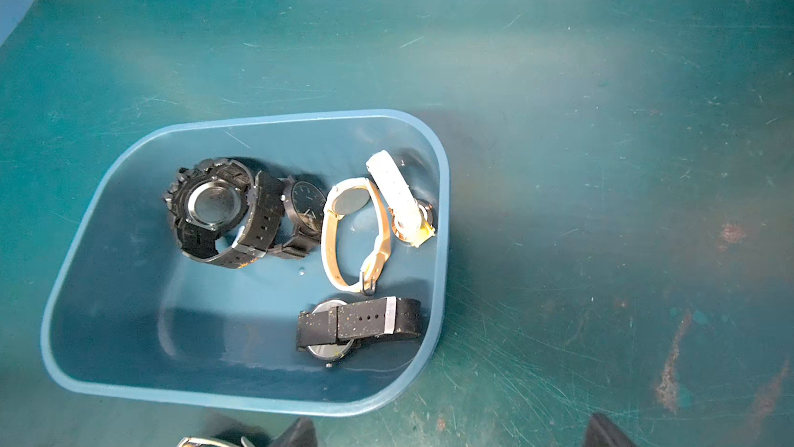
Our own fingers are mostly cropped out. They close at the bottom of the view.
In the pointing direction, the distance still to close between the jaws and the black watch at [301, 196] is 16.6 cm.
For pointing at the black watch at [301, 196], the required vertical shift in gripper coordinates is up.
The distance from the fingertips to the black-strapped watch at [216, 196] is 24.5 cm.
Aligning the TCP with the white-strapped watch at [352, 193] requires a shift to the left.
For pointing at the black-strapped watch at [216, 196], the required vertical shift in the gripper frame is up.
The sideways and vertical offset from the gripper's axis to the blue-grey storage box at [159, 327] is 21.5 cm left and 6.0 cm down.
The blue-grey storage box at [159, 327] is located 25.9 cm from the end effector's fingertips.
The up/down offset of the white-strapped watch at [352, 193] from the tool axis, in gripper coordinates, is 2.5 cm up.
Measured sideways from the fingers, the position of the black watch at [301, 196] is 10.4 cm left.
